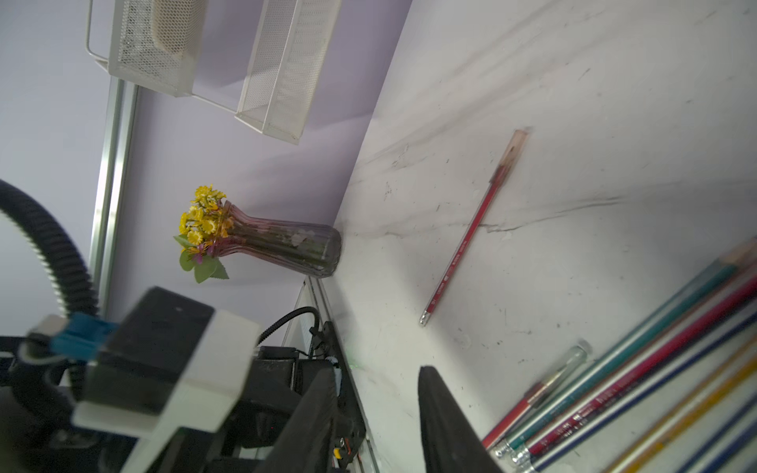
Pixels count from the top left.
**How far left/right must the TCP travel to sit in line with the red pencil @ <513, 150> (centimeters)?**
right 12.1

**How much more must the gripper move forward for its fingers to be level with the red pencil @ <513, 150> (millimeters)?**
176

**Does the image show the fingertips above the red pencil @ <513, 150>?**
no

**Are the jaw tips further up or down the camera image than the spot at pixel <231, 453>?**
up

